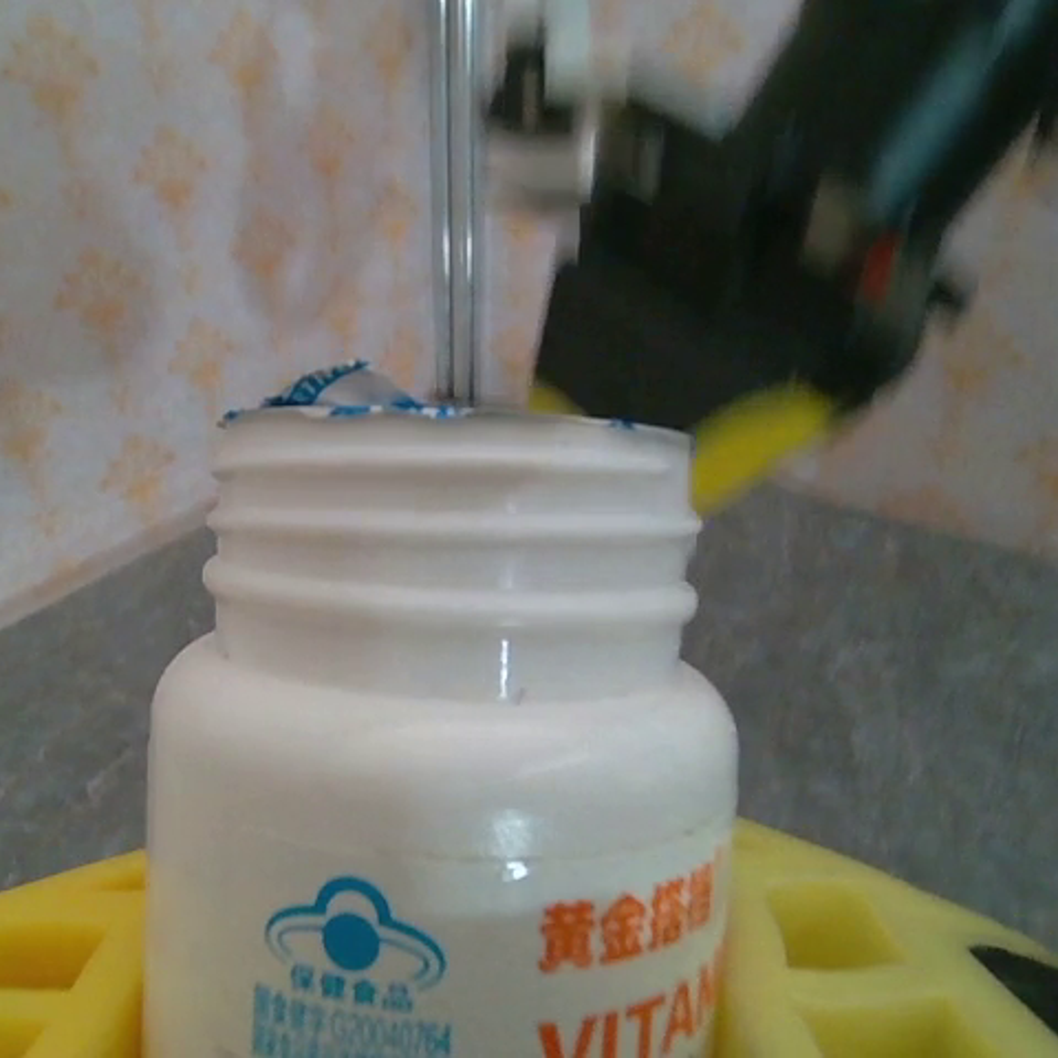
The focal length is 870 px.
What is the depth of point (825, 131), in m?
0.173
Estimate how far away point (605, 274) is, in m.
0.194
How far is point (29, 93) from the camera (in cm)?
47.3
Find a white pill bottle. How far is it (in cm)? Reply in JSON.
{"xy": [446, 761], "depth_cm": 5.1}
